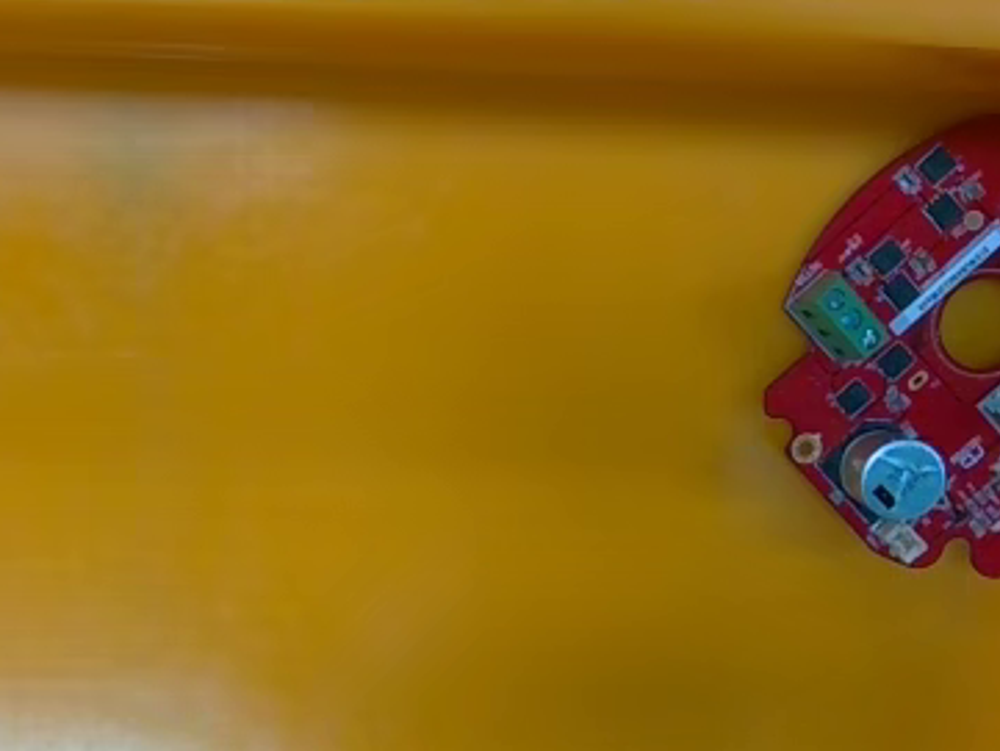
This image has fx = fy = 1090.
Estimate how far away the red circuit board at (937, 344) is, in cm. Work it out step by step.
Real size ≈ 8.3 cm
Endpoints: (937, 137), (937, 558)
Size in pixels = 558 − 137 = 421 px
Distance from the camera = focal length × real size ÷ size in pixels = 1090 × 8.3 ÷ 421 = 21.5 cm
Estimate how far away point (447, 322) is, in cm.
21.8
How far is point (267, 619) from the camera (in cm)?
24.0
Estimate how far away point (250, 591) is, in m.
0.237
